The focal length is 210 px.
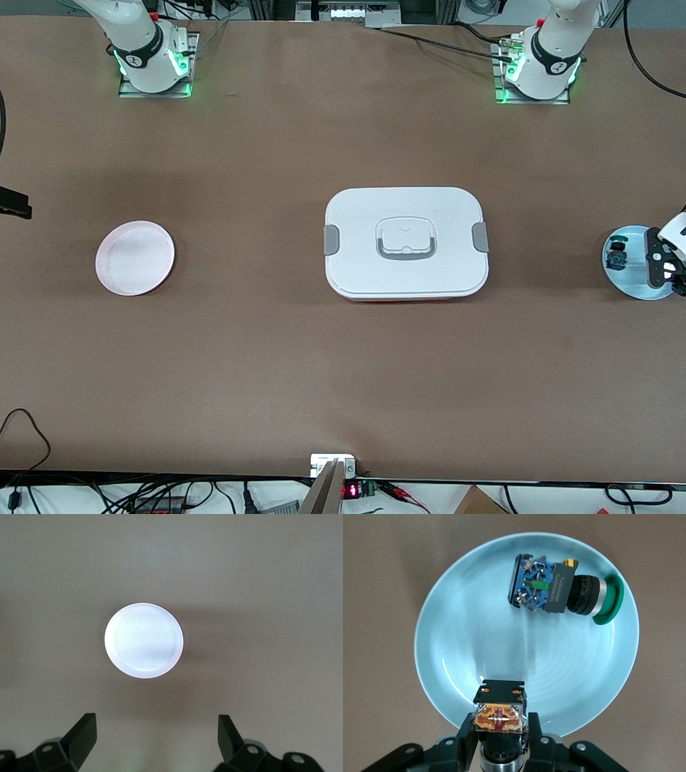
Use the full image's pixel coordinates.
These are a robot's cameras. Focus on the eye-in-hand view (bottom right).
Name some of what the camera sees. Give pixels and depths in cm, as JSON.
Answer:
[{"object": "orange switch", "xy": [499, 714], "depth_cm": 13.6}]

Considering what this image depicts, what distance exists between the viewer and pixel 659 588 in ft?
0.606

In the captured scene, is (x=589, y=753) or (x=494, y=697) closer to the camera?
(x=589, y=753)

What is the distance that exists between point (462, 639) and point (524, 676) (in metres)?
0.067

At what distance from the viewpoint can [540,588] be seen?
0.140 meters

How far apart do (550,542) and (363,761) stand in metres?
0.269

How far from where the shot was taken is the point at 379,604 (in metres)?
0.158

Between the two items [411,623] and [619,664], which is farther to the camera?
[619,664]

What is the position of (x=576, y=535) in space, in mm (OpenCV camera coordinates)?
(47, -85, 160)

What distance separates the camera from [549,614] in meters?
0.177

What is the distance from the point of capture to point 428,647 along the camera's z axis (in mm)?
165

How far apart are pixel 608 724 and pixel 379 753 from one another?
0.814 ft

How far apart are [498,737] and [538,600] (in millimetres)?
97

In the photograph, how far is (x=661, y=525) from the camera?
0.165 m

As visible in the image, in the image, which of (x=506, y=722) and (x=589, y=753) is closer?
(x=589, y=753)

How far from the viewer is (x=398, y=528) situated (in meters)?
0.142

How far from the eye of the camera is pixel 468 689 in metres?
0.192

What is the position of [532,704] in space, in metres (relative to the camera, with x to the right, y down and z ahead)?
(0.017, 0.059, 0.209)
